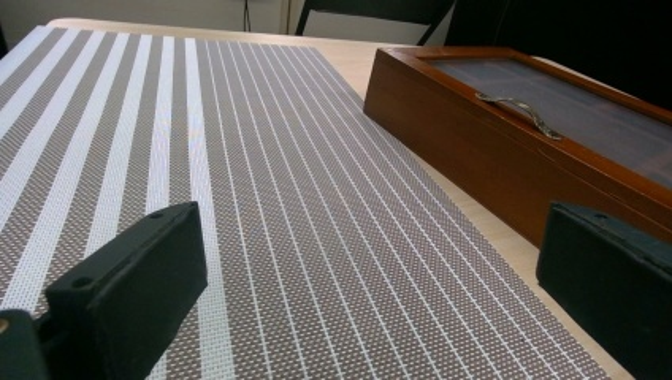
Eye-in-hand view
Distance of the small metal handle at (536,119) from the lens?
Looks like 20.3 cm.
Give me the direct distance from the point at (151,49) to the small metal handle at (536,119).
Somewhere around 35.9 cm.
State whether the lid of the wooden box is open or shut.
The lid of the wooden box is shut.
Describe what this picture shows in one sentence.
A striped grey and white woven mat lies on a light wooden table beside a reddish-brown wooden box with a clear-topped lid and a metal handle, with dark gripper fingers at the edges of the view.
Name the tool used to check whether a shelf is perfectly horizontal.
A spirit level
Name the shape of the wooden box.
Rectangular, with straight sides
